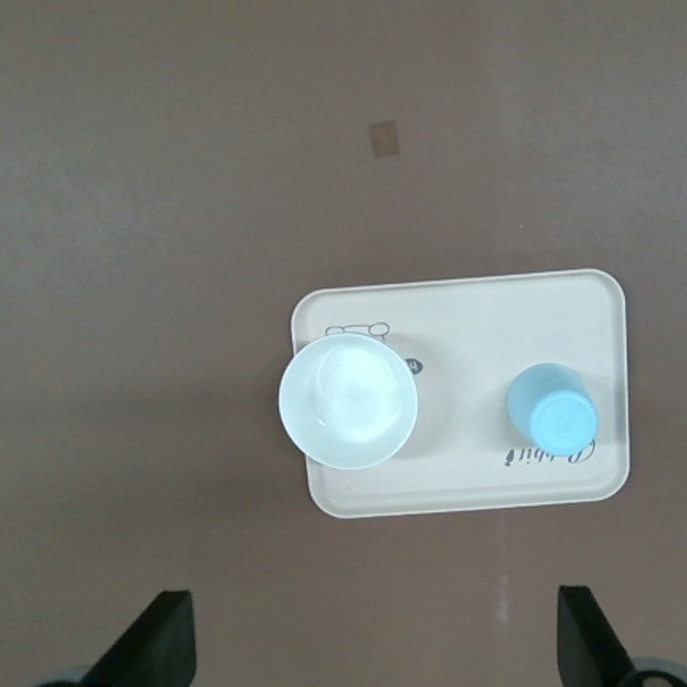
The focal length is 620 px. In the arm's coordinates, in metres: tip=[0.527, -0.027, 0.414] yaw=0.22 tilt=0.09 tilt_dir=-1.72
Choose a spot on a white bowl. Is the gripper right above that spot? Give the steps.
White bowl: pixel (346, 392)
Where the gripper would land: (421, 355)
Gap right in the picture ≈ -0.069 m
Gap up in the picture ≈ -0.030 m
Picture right, in the arm's axes = (cos(yaw), sin(yaw)) = (cos(0.22), sin(0.22)) = (0.976, 0.218)
Picture up, in the arm's axes = (-sin(yaw), cos(yaw)) = (-0.218, 0.976)
Move = gap right × picture right + gap up × picture up = -0.069 × (0.976, 0.218) + (-0.030) × (-0.218, 0.976) = (-0.061, -0.044) m
Goal = tip + move = (0.527, -0.027) + (-0.061, -0.044) = (0.466, -0.071) m
Distance to move = √((-0.061)² + (-0.044)²) = 0.075 m
Lined up (within 0.02 m)? 0.075 ≥ 0.02, so no
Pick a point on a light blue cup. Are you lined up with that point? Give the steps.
Light blue cup: pixel (551, 408)
Where the gripper would land: (421, 355)
Gap right in the picture ≈ 0.105 m
Gap up in the picture ≈ -0.031 m
Picture right, in the arm's axes = (cos(yaw), sin(yaw)) = (cos(0.22), sin(0.22)) = (0.976, 0.218)
Picture up, in the arm's axes = (-sin(yaw), cos(yaw)) = (-0.218, 0.976)
Move = gap right × picture right + gap up × picture up = 0.105 × (0.976, 0.218) + (-0.031) × (-0.218, 0.976) = (0.109, -0.007) m
Goal = tip + move = (0.527, -0.027) + (0.109, -0.007) = (0.636, -0.034) m
Distance to move = √(0.109² + (-0.007)²) = 0.109 m
Lined up (within 0.02 m)? 0.109 ≥ 0.02, so no
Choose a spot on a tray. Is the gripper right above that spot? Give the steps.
Tray: pixel (467, 335)
Where the gripper would land: (421, 355)
Gap right in the picture ≈ 0.043 m
Gap up in the picture ≈ 0.018 m
Picture right, in the arm's axes = (cos(yaw), sin(yaw)) = (cos(0.22), sin(0.22)) = (0.976, 0.218)
Picture up, in the arm's axes = (-sin(yaw), cos(yaw)) = (-0.218, 0.976)
Move = gap right × picture right + gap up × picture up = 0.043 × (0.976, 0.218) + 0.018 × (-0.218, 0.976) = (0.038, 0.027) m
Goal = tip + move = (0.527, -0.027) + (0.038, 0.027) = (0.565, 0.000) m
Distance to move = √(0.038² + 0.027²) = 0.047 m
Lined up (within 0.02 m)? 0.047 ≥ 0.02, so no
